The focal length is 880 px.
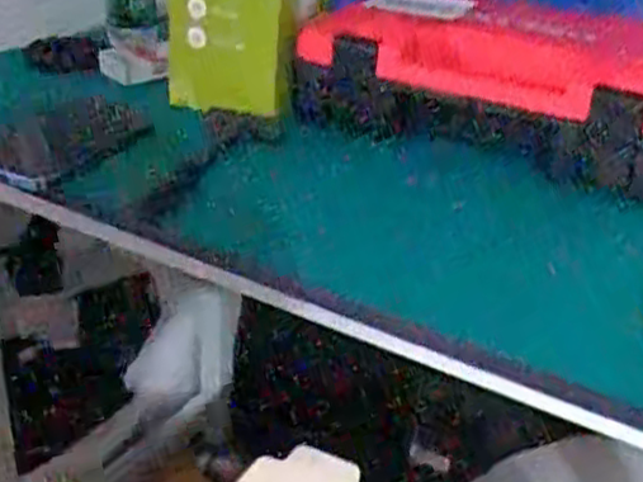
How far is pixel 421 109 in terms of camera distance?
756 mm

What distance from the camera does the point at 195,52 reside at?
854 mm

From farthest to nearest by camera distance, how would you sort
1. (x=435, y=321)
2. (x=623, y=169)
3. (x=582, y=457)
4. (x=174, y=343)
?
(x=174, y=343)
(x=582, y=457)
(x=435, y=321)
(x=623, y=169)

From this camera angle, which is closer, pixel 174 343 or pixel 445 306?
pixel 445 306

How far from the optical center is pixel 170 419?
4.311 feet

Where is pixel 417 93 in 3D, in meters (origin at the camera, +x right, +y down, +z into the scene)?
(0.083, -0.128, 0.758)

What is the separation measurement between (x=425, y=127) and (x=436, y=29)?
4.60 inches

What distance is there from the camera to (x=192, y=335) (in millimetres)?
1298

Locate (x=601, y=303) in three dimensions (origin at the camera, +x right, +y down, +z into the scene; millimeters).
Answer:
(279, 62, 868)

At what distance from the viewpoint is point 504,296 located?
0.87 meters

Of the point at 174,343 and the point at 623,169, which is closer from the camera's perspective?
the point at 623,169

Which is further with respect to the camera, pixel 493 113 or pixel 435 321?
pixel 435 321

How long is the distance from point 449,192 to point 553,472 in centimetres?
51.7

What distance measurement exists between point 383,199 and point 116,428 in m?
0.63

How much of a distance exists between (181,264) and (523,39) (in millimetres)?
403

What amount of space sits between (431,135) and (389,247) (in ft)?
0.47

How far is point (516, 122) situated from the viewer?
2.474 feet

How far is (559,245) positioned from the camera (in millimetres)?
830

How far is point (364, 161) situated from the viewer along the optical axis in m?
0.80

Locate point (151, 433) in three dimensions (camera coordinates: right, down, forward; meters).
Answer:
(-0.251, 0.284, 1.303)

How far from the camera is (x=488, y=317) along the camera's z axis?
884 mm

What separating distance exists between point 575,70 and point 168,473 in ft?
2.65

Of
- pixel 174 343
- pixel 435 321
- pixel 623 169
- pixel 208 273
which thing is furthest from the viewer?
pixel 174 343
